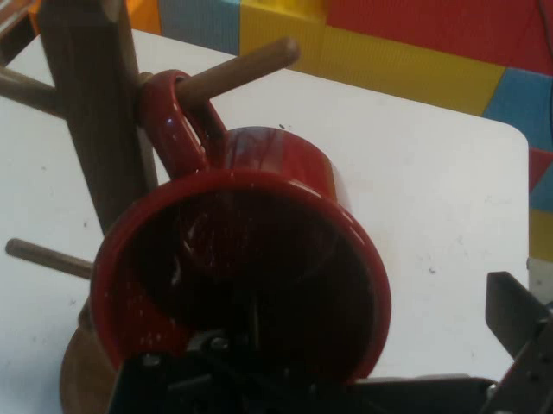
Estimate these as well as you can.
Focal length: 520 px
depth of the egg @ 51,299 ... Egg not found.
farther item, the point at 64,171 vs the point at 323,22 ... The point at 323,22.
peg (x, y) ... 241,68
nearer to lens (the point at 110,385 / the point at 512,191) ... The point at 110,385.
